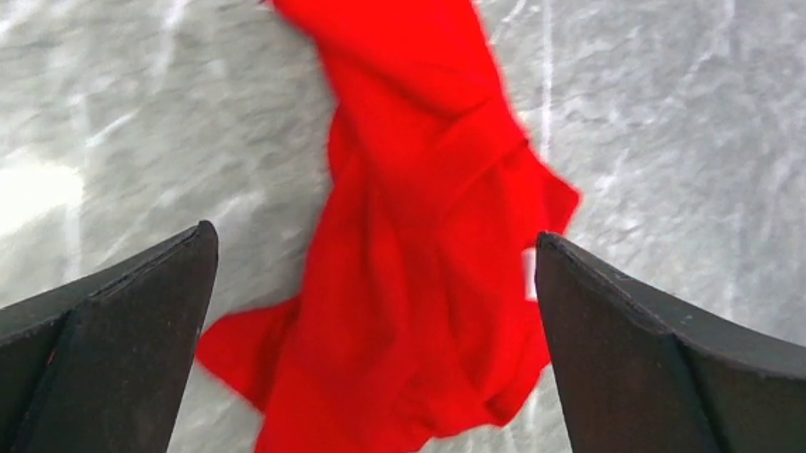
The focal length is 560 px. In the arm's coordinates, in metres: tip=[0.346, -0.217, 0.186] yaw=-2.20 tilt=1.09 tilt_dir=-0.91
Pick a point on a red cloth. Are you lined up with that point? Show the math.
Red cloth: at (408, 343)
Going straight down, the gripper lands at: (237, 247)
Offset right in the image ≈ 0.077 m
Offset up in the image ≈ -0.047 m
Image right, in the arm's axes = (cos(yaw), sin(yaw)) = (cos(-2.20), sin(-2.20)) = (-0.589, -0.808)
Image up, in the arm's axes = (-sin(yaw), cos(yaw)) = (0.808, -0.589)
Move = offset right × image right + offset up × image up = 0.077 × (-0.589, -0.808) + (-0.047) × (0.808, -0.589) = (-0.083, -0.035) m
Target = tip + move = (0.346, -0.217) + (-0.083, -0.035) = (0.263, -0.252) m
Distance to move = √((-0.083)² + (-0.035)²) = 0.090 m
Lined up (within 0.02 m)? 0.090 ≥ 0.02, so no
